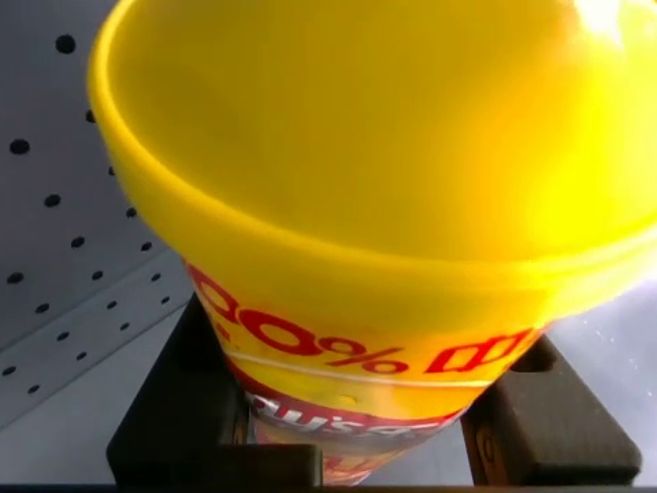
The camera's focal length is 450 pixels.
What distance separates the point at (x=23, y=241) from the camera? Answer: ~177 mm.
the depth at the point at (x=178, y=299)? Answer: ~261 mm.
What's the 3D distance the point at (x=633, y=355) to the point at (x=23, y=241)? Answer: ~319 mm.
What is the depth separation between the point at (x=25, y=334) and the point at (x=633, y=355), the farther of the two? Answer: ~64 mm.
